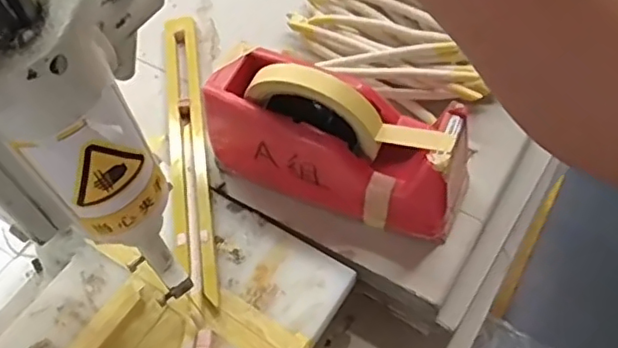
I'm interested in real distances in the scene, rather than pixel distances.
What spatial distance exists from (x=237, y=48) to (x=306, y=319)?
0.211 m

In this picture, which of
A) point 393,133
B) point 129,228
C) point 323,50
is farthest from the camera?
point 323,50

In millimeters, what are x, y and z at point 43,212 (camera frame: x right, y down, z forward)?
(-129, 19, 288)

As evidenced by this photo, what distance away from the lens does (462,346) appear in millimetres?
479

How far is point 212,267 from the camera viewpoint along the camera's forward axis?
0.452 metres

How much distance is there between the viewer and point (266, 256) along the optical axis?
0.463m

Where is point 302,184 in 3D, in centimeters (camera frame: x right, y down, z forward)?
(-0.5, 0.8, 45.6)

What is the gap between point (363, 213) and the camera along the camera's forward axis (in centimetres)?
46.2

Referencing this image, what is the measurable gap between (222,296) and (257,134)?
0.410ft

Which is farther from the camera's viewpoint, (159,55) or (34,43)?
(159,55)

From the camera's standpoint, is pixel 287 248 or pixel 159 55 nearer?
pixel 287 248

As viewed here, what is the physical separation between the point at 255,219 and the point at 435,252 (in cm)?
14.5

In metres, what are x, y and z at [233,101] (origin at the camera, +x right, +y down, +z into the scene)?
(-0.055, -0.053, 0.431)

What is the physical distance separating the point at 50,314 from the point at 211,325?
4.96 inches

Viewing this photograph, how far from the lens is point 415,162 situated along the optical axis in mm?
424

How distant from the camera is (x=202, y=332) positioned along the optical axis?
1.405 ft

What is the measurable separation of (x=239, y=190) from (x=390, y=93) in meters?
0.161

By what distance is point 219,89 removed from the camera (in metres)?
0.434

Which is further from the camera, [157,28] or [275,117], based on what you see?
[157,28]

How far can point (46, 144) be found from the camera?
24.7 cm

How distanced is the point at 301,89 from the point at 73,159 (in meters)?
0.176

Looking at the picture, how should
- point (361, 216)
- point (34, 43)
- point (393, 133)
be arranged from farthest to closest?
point (361, 216)
point (393, 133)
point (34, 43)

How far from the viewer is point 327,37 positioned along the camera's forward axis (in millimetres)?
547
